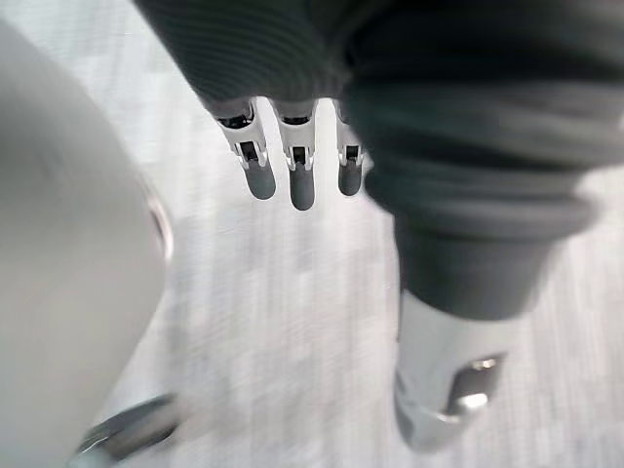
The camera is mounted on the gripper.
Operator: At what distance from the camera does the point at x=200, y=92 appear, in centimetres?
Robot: around 6.6 cm
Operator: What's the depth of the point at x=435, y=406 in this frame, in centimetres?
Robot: around 18.3 cm
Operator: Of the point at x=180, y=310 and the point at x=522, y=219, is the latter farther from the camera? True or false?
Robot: false
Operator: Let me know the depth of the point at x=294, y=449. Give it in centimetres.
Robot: around 52.5 cm
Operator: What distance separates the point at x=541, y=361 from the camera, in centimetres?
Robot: around 91.9 cm
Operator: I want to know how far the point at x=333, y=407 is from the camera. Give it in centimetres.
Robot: around 56.8 cm
